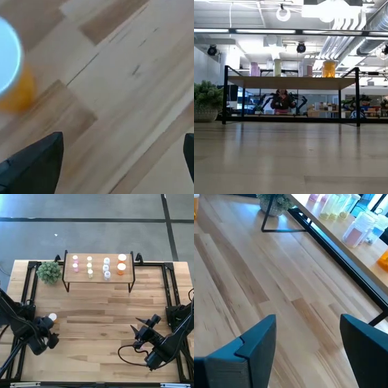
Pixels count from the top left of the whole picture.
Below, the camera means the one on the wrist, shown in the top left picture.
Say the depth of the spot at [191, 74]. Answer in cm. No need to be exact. 19 centimeters
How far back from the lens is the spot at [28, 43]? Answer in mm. 177 millimeters
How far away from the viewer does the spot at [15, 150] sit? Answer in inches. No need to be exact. 6 inches
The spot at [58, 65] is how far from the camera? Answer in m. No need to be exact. 0.18 meters
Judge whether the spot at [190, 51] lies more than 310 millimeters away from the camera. nope
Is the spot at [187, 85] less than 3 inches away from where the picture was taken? nope
